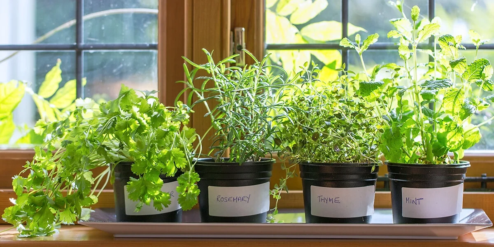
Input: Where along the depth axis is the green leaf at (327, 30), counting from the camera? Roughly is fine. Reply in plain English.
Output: From where the picture was taken, the green leaf at (327, 30) is about 121 centimeters away.
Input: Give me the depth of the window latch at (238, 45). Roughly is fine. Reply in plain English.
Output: In this image, the depth of the window latch at (238, 45) is roughly 116 centimeters.
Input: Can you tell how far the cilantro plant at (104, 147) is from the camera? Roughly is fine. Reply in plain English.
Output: Looking through the camera, the cilantro plant at (104, 147) is about 97 centimeters away.
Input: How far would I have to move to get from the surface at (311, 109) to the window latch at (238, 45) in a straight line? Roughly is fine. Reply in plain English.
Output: Going straight from the surface at (311, 109) to the window latch at (238, 45) covers 24 centimeters.
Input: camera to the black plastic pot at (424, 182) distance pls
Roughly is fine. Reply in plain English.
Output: Along the camera's viewing axis, the black plastic pot at (424, 182) is 95 centimeters out.
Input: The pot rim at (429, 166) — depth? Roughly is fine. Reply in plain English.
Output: The depth at the pot rim at (429, 166) is 95 centimeters.
